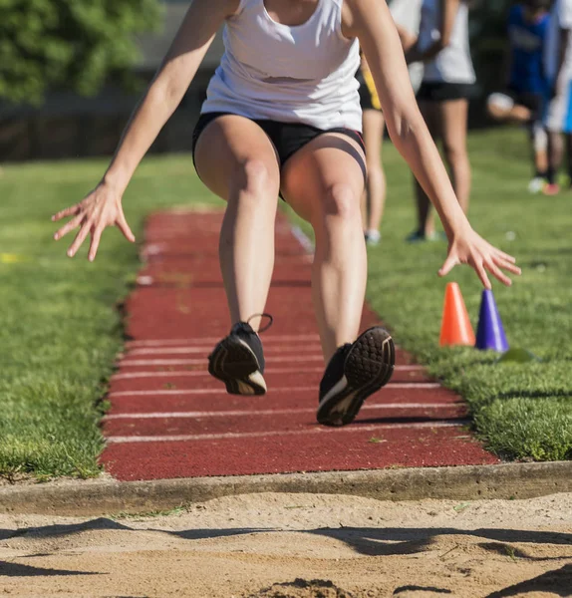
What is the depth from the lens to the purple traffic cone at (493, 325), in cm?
1357.0
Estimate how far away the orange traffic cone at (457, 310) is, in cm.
1402.3
